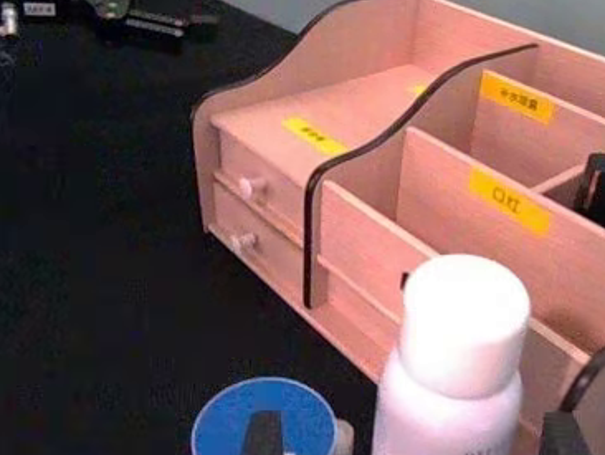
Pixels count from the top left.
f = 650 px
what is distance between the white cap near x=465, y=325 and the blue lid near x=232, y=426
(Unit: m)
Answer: 0.118 meters
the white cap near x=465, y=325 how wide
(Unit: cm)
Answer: 3.3 centimeters
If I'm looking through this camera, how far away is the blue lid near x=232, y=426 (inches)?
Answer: 9.7 inches
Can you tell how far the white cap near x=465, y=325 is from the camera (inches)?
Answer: 6.8 inches
